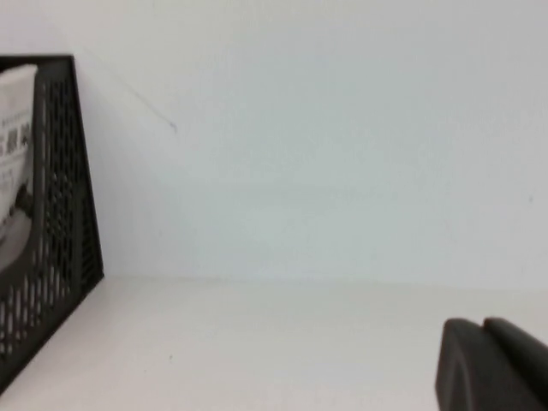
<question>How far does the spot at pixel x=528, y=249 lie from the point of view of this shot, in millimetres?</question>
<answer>588 mm</answer>
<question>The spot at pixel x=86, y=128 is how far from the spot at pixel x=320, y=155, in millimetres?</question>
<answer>268 mm</answer>
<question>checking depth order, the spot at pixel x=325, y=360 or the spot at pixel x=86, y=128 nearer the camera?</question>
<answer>the spot at pixel x=325, y=360</answer>
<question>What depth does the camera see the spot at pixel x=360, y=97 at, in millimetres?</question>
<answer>547 mm</answer>
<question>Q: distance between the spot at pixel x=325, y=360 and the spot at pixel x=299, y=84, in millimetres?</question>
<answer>283 mm</answer>
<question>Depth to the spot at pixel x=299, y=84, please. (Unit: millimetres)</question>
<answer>550 mm</answer>
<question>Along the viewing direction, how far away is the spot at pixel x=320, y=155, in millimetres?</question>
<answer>574 mm</answer>
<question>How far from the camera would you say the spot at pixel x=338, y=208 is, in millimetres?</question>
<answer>595 mm</answer>
